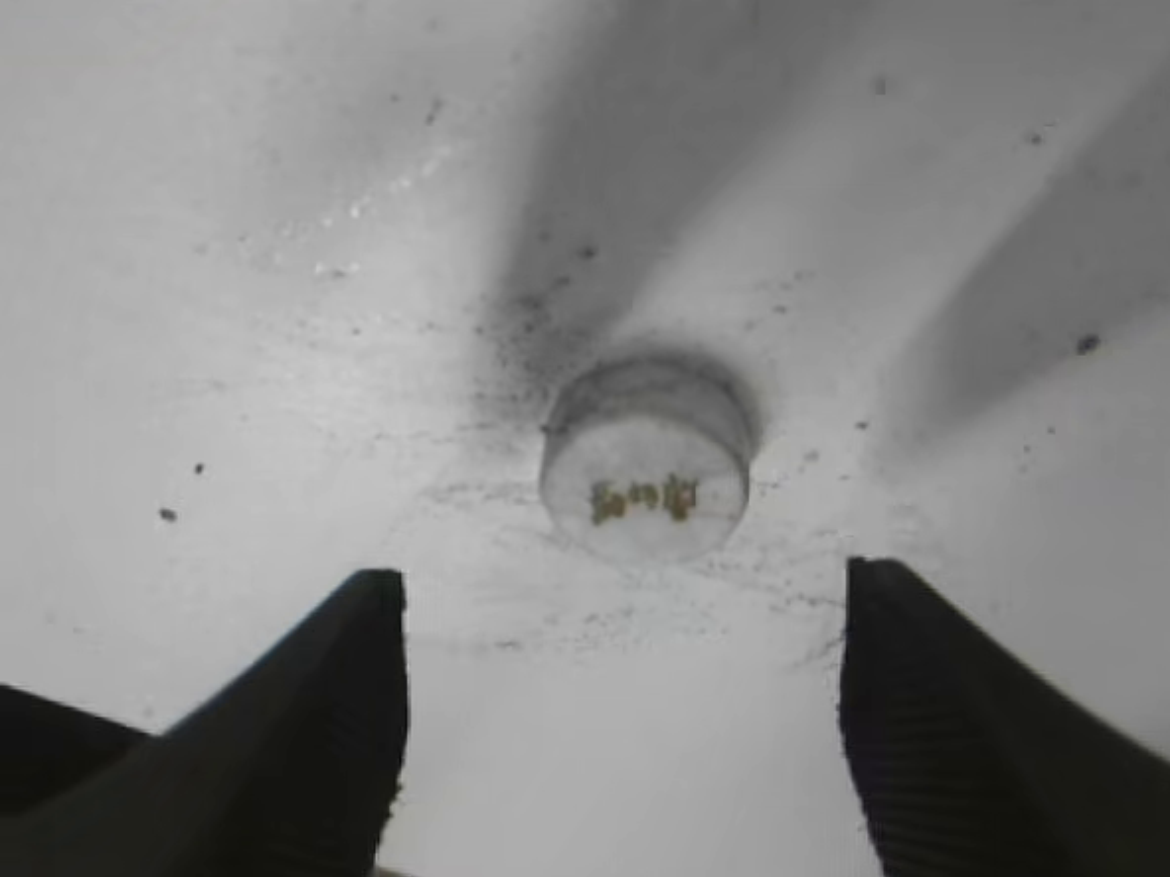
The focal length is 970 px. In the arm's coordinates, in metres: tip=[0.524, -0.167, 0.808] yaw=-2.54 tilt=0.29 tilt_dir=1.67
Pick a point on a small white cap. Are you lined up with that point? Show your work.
Small white cap: pixel (649, 457)
Where the gripper would land: (644, 532)
Offset right in the image ≈ 0.001 m
Offset up in the image ≈ 0.014 m
Image right, in the arm's axes = (cos(yaw), sin(yaw)) = (cos(-2.54), sin(-2.54)) = (-0.824, -0.566)
Image up, in the arm's axes = (-sin(yaw), cos(yaw)) = (0.566, -0.824)
Move = offset right · image right + offset up · image up = 0.001 · (-0.824, -0.566) + 0.014 · (0.566, -0.824) = (0.007, -0.012) m
New position = tip + move = (0.524, -0.167) + (0.007, -0.012) = (0.531, -0.179) m
Length of the move = √(0.007² + (-0.012)²) = 0.014 m
Lined up (within 0.02 m)? 0.014 < 0.02, so yes
